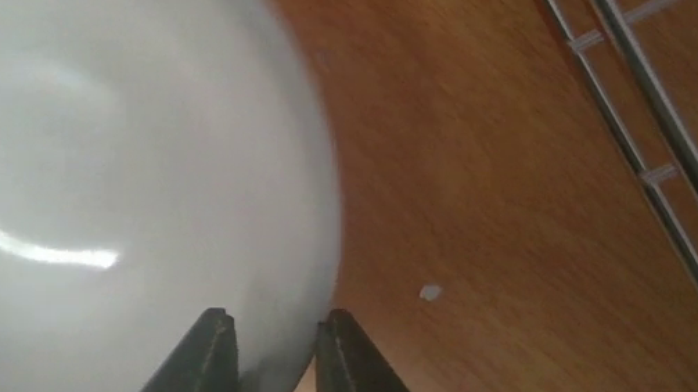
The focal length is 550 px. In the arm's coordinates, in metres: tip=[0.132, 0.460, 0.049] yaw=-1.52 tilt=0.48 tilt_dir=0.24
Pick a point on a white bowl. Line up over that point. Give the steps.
White bowl: pixel (86, 157)
Going straight down, the gripper lands at: (278, 338)
Offset right in the picture ~ -0.049 m
Offset up in the picture ~ 0.032 m
Picture right, in the arm's axes = (cos(yaw), sin(yaw)) = (cos(-1.52), sin(-1.52)) = (0.051, -0.999)
Picture up, in the arm's axes = (-sin(yaw), cos(yaw)) = (0.999, 0.051)
Move = offset right * picture right + offset up * picture up = -0.049 * (0.051, -0.999) + 0.032 * (0.999, 0.051) = (0.029, 0.051) m
New position = tip + move = (0.132, 0.460) + (0.029, 0.051) = (0.161, 0.511) m
Distance to move = sqrt(0.029**2 + 0.051**2) = 0.059 m
Lined up already (within 0.02 m)? 0.059 >= 0.02, so no
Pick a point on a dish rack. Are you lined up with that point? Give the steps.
Dish rack: pixel (691, 218)
Going straight down, the gripper lands at: (278, 338)
Offset right in the picture ~ 0.092 m
Offset up in the picture ~ 0.018 m
Picture right, in the arm's axes = (cos(yaw), sin(yaw)) = (cos(-1.52), sin(-1.52)) = (0.051, -0.999)
Picture up, in the arm's axes = (-sin(yaw), cos(yaw)) = (0.999, 0.051)
Move = offset right * picture right + offset up * picture up = 0.092 * (0.051, -0.999) + 0.018 * (0.999, 0.051) = (0.023, -0.091) m
New position = tip + move = (0.132, 0.460) + (0.023, -0.091) = (0.155, 0.369) m
Distance to move = sqrt(0.023**2 + (-0.091)**2) = 0.094 m
Lined up (within 0.02 m)? 0.094 >= 0.02, so no
